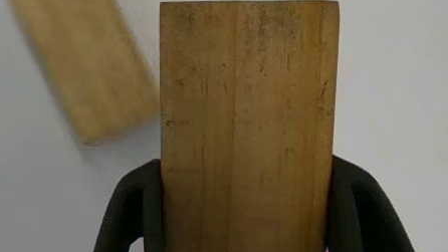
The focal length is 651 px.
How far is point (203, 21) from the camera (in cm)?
11.7
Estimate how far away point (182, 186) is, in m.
0.13
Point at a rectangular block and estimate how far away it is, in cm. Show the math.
Location: (248, 167)
Edges: (161, 169), (331, 169)
Size in pixels = 331 - 161 = 170 px
Real size ≈ 3.3 cm
Distance from the camera = focal length × real size / size in pixels = 651 × 3.3 / 170 = 12.6 cm
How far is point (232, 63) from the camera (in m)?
0.12
